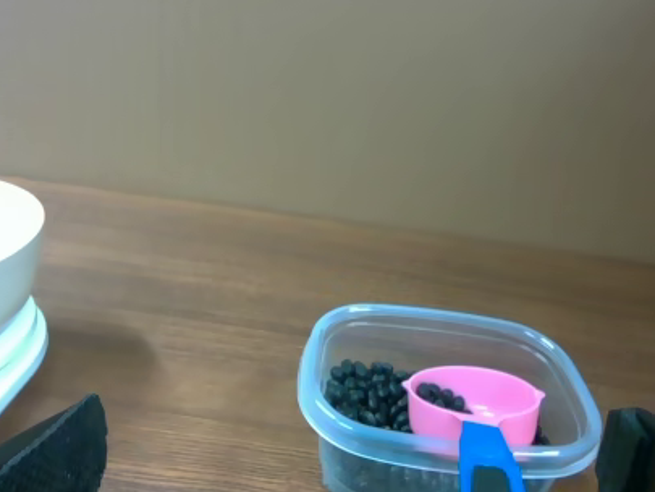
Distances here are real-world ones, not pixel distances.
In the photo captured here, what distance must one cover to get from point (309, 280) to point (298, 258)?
0.146 feet

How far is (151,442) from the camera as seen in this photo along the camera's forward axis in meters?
0.318

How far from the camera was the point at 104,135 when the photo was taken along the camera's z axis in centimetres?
61.7

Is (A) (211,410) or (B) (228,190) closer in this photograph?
(A) (211,410)

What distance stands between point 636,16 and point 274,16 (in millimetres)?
377

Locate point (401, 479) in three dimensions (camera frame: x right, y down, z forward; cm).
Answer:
(3.8, 11.8, 26.3)

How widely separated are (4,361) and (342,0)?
17.16 inches

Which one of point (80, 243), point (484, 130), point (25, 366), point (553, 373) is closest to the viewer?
point (553, 373)

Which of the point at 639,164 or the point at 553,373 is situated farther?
the point at 639,164

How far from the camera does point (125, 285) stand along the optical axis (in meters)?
0.461

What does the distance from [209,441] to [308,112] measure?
379 mm

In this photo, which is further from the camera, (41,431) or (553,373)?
(553,373)

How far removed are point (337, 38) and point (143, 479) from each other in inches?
17.53

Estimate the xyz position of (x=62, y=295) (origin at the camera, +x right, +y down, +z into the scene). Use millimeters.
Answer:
(-214, 40, 439)

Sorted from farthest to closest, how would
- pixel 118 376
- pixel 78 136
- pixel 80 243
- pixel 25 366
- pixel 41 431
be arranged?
pixel 78 136, pixel 80 243, pixel 118 376, pixel 25 366, pixel 41 431

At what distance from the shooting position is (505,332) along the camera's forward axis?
1.086 feet

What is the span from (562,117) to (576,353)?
0.272 metres

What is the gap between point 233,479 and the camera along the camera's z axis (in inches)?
11.84

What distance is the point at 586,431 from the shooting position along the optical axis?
0.848 feet

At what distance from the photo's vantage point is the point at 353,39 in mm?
550

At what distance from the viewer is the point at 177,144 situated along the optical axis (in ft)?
2.019

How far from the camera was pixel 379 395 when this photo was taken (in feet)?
1.022

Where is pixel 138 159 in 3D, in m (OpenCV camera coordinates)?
(-0.220, -0.102, 0.627)
